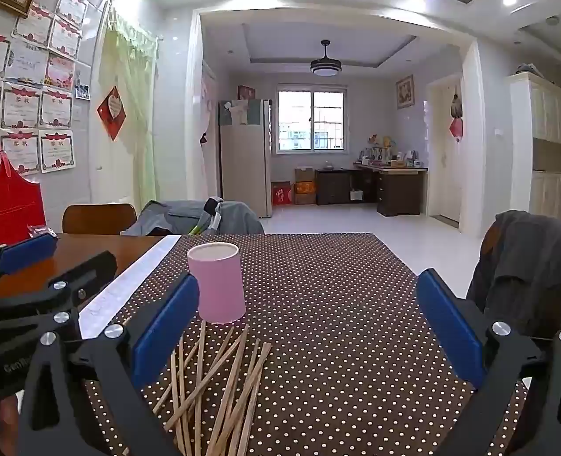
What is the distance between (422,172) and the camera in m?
3.021

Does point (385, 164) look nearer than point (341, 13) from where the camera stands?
No

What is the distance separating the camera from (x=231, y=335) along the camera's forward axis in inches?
13.01

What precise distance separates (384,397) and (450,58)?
3277 millimetres

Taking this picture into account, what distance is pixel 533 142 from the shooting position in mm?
1641

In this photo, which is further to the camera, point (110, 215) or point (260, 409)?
point (110, 215)

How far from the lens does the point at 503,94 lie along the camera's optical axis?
1.768 m

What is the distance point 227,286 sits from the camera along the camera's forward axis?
358 millimetres

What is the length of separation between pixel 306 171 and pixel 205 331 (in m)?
3.627

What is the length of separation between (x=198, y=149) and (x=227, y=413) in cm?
218.1

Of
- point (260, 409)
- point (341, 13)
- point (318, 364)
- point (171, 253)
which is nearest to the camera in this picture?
point (260, 409)

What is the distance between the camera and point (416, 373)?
0.236 metres

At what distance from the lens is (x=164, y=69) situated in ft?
6.001

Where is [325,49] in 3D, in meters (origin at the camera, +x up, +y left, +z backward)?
(2.020, -0.477, -2.612)

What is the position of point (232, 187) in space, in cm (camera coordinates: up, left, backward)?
(48.2, 59.0, -327.5)

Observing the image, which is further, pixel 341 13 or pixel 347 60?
pixel 347 60

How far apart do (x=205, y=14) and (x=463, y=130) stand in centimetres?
275.1

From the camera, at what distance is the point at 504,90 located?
5.764 feet

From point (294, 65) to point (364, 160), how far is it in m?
1.656

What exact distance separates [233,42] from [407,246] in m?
2.572

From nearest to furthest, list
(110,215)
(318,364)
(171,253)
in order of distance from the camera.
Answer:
(318,364) → (171,253) → (110,215)

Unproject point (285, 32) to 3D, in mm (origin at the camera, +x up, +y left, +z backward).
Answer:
(1954, -4, -2251)

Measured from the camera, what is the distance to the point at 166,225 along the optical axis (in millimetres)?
896
